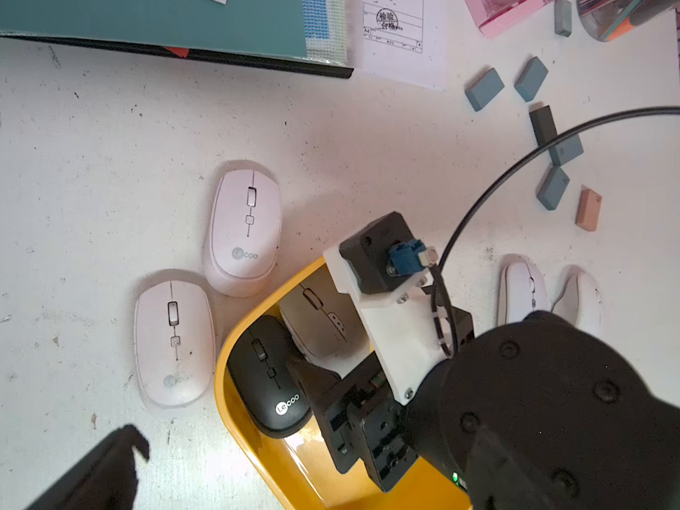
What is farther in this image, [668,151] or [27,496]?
[668,151]

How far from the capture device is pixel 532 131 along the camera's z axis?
0.463 metres

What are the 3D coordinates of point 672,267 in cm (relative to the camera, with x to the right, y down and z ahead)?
(47.2, 1.6, 58.0)

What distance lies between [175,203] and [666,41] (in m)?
0.728

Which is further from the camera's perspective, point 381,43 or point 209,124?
point 381,43

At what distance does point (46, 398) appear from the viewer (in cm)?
24.6

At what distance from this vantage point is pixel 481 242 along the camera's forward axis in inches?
16.78

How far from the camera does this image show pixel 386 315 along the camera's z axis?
7.83 inches

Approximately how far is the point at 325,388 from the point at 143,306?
14.9cm

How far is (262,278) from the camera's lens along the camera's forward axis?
0.982 ft

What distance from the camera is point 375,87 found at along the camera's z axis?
368mm

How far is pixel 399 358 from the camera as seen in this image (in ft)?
0.663

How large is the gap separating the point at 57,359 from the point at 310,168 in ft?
0.822

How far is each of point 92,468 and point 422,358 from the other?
0.161 meters

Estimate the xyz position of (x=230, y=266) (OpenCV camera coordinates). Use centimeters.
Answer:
(-8.8, 0.8, 28.1)

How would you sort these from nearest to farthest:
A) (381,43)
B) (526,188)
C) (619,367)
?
(619,367), (381,43), (526,188)

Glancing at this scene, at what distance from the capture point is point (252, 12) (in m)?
0.275

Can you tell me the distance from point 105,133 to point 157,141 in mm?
39

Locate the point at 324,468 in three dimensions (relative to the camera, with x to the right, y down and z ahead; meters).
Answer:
(-0.016, 0.183, 0.339)

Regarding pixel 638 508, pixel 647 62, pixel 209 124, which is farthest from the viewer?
pixel 647 62

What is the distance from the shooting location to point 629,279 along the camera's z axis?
21.19 inches

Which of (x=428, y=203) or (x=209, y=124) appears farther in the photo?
(x=428, y=203)

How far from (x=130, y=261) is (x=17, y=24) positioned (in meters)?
0.164
